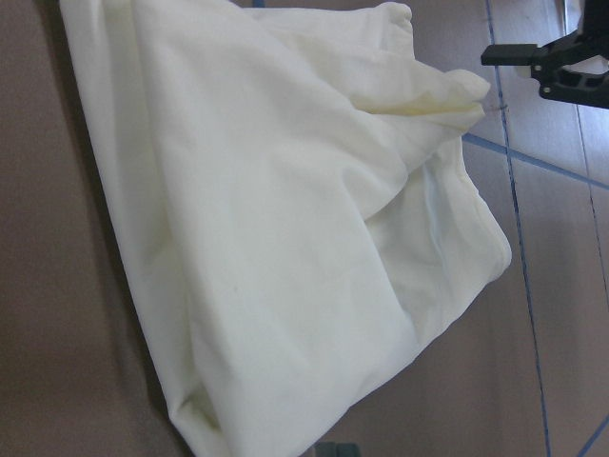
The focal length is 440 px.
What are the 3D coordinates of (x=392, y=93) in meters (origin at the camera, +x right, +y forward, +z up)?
(0.057, 0.289, 0.090)

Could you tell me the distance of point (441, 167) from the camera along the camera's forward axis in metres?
0.356

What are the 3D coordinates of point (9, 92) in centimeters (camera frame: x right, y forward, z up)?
(-11.8, 17.5, 5.5)

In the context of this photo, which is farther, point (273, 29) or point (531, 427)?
point (531, 427)

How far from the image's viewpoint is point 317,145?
248mm

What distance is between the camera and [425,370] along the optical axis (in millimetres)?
341

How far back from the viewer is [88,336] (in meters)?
0.181

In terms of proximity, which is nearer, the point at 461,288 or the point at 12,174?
the point at 12,174

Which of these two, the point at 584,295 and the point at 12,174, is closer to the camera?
the point at 12,174

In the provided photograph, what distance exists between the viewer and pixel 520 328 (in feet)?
1.585

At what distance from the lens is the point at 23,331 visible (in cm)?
16.6

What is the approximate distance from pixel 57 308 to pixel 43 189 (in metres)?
0.048

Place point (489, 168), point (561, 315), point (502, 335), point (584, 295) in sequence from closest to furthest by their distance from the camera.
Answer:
point (502, 335), point (489, 168), point (561, 315), point (584, 295)

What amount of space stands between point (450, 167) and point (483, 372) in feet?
0.638

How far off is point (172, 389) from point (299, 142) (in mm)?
138

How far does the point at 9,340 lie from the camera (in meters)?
0.163

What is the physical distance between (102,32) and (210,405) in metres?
0.170

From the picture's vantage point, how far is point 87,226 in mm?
187

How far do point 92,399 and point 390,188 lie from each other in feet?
0.669

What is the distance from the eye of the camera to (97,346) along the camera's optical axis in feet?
0.598

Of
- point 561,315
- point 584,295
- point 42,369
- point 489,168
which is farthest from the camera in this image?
point 584,295

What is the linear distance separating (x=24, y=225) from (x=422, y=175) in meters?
0.263

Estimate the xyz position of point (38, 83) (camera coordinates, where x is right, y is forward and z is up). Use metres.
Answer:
(-0.110, 0.183, 0.061)
